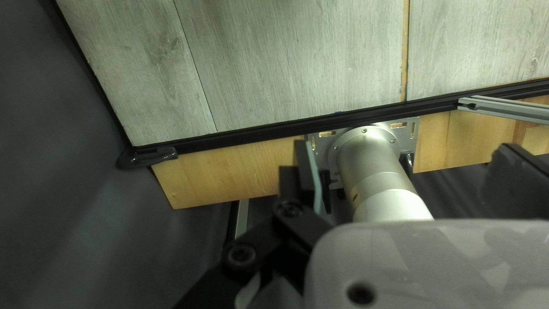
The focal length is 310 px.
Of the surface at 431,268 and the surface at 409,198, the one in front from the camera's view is the surface at 431,268.
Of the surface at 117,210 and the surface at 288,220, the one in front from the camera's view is the surface at 288,220.
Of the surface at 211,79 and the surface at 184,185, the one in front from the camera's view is the surface at 211,79.
